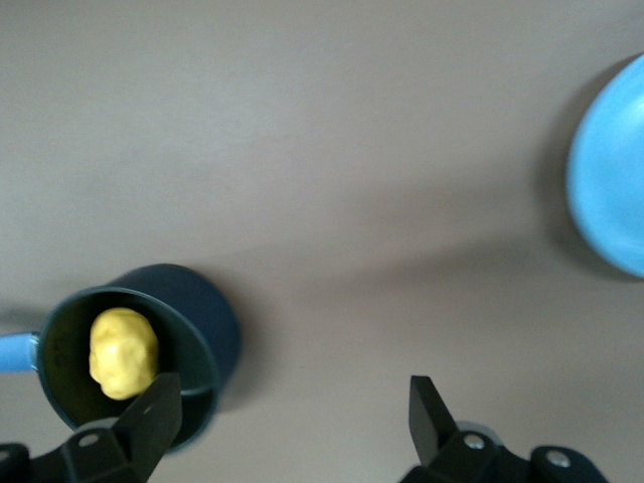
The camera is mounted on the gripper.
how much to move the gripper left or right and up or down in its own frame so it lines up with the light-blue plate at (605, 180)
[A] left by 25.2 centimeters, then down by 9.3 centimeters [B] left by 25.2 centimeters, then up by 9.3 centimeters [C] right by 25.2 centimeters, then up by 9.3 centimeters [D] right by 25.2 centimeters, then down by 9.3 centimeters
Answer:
[C]
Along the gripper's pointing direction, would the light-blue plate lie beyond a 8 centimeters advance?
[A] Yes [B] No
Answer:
[A]
